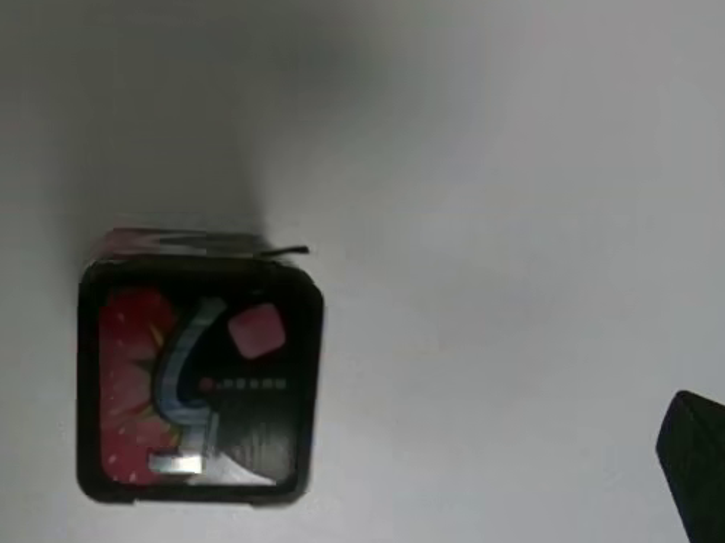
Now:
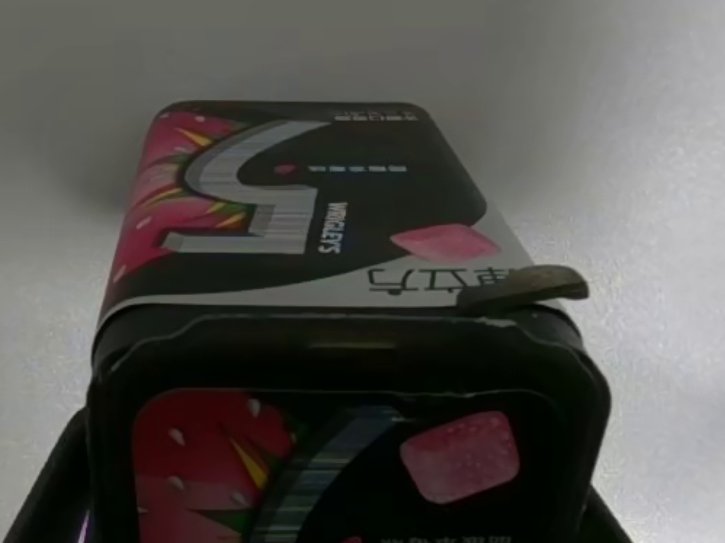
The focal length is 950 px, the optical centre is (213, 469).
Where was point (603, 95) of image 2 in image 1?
[412, 238]
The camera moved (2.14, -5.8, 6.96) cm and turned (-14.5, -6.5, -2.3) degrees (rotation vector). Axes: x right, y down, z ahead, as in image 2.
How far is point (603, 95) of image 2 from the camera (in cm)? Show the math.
Same point in image 1: (412, 238)
Lens distortion: small
With the camera's turn undone = (412, 238) rotated by (14.5, 6.5, 2.3) degrees = (571, -41)
Parallax in y = -41 - 95 = -136 px
Pixels from centre = -41 - 469 = -510 px
Depth = (focal length * move down - pixels from centre * move ahead) / parallax = (950 * (-5.8) - (-510) * 6.96) / (-136) = (-5510 - (-3549.6)) / (-136) = -1960.4 / (-136) = 14.4 cm
